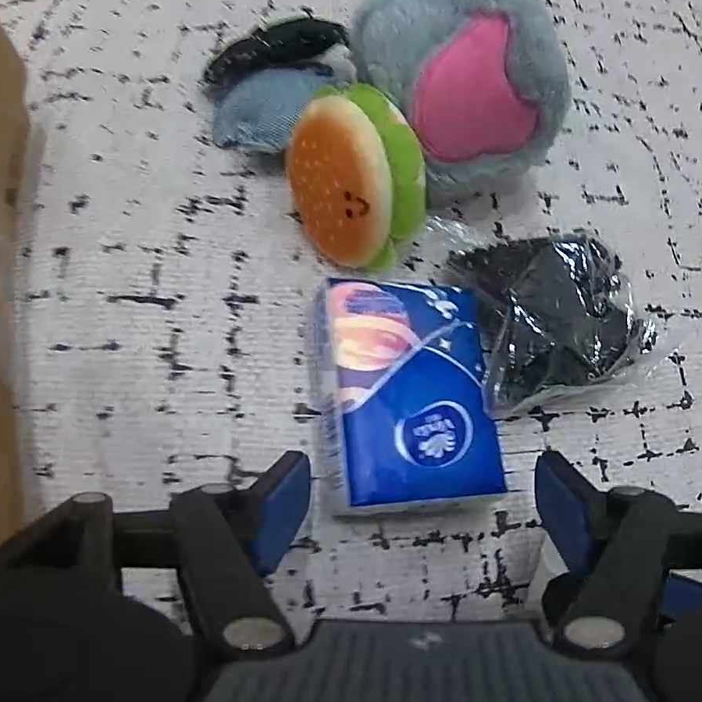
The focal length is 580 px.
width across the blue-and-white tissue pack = 1.9 in.
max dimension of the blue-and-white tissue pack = 2.7 in.
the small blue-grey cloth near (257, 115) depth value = 8.3 in.
